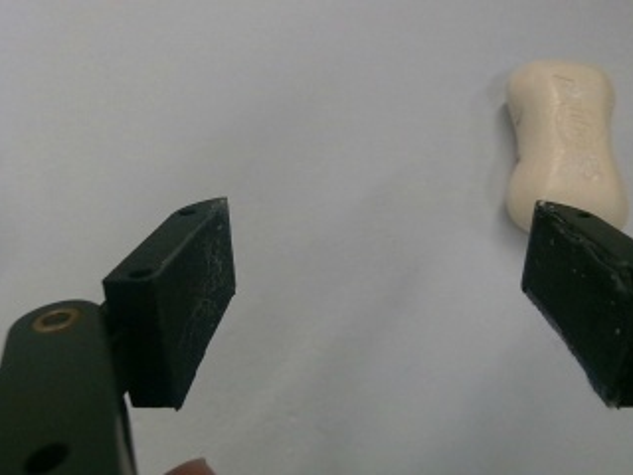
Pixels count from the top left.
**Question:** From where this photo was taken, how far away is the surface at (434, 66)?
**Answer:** 234 mm.

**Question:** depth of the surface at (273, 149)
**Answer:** 222 mm.

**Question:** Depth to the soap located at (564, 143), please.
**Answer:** 179 mm.

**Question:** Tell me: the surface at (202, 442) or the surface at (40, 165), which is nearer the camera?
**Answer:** The surface at (202, 442).

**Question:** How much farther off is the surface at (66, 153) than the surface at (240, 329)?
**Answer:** 40 mm.

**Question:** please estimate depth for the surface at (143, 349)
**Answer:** 77 mm.

